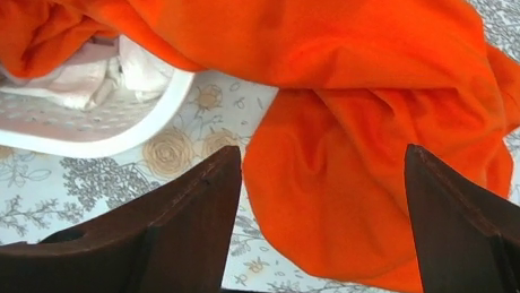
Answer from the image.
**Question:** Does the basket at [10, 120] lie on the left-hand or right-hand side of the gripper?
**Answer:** left

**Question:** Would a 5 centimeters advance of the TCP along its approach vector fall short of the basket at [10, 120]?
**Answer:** yes

